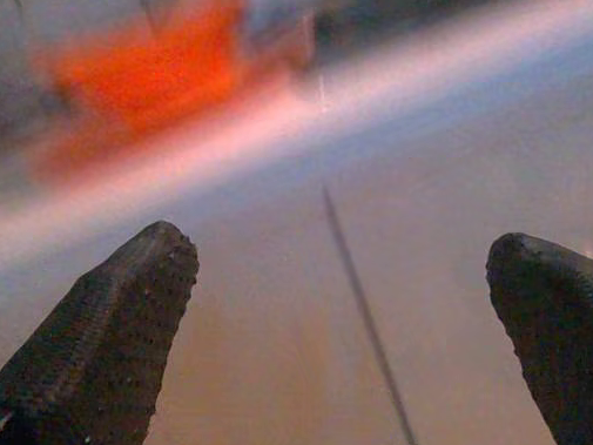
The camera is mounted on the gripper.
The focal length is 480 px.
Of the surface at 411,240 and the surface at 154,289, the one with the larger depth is the surface at 411,240.
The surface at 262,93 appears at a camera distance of 35.5cm.
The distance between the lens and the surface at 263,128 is 30.1cm.
